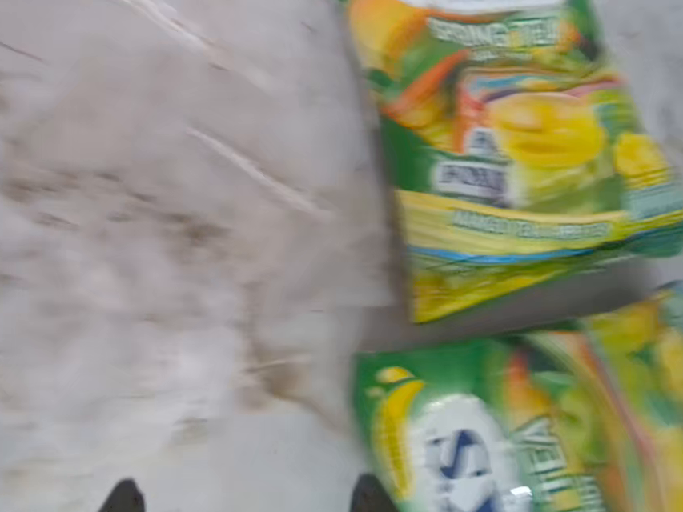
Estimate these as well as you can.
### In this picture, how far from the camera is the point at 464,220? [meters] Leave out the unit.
0.206

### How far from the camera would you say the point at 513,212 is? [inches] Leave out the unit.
8.3

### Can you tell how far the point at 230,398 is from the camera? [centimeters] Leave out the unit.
20.2

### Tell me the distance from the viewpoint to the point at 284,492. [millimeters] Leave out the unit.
204

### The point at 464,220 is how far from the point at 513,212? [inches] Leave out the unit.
0.7

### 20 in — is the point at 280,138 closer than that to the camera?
Yes

